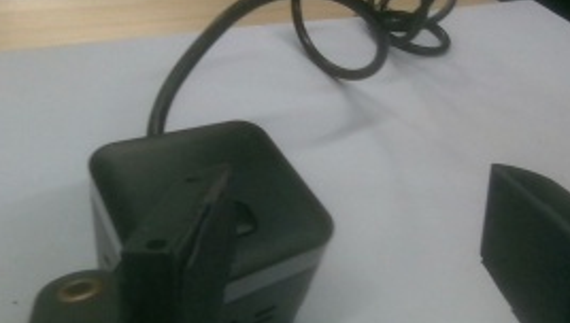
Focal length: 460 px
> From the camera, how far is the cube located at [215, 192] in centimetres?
Looks like 9.0 centimetres.
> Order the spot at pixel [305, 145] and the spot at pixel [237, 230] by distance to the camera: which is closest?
The spot at pixel [237, 230] is closer to the camera.
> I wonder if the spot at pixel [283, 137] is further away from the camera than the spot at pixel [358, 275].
Yes
